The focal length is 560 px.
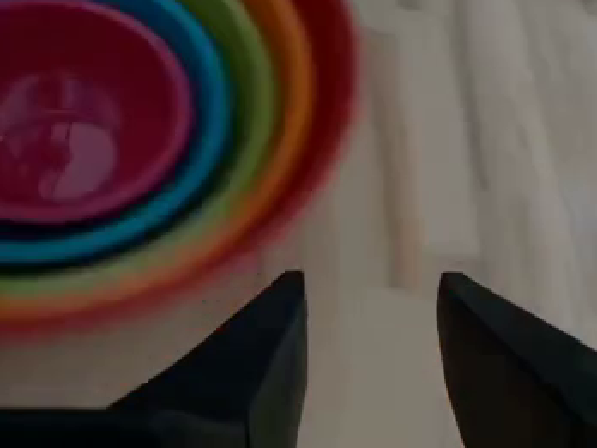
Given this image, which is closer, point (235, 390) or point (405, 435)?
point (235, 390)

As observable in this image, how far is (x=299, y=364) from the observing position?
92 mm

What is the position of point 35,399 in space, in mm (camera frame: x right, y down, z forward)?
(-112, 75, 243)

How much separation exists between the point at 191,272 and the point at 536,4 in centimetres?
40.7

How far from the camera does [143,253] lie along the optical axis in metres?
0.199

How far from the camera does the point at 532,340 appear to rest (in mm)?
75

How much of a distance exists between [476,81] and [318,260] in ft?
0.635

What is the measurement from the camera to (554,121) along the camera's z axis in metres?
0.400

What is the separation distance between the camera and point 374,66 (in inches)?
14.81

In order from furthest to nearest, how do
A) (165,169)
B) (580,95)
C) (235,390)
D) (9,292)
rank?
1. (580,95)
2. (165,169)
3. (9,292)
4. (235,390)

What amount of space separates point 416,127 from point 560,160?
0.362 ft

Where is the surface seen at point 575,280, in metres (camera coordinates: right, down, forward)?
(0.173, 0.035, 0.343)

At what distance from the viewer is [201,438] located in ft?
0.146

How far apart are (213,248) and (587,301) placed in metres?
0.251

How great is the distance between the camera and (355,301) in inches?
11.78

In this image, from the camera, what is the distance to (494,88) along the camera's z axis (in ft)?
1.306

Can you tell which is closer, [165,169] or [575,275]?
[165,169]

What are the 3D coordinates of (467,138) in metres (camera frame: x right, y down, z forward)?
(0.114, -0.058, 0.370)

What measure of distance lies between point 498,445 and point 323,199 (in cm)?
24.7

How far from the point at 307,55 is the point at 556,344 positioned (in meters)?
0.197

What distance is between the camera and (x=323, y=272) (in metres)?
0.301

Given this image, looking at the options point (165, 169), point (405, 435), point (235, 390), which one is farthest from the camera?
point (405, 435)
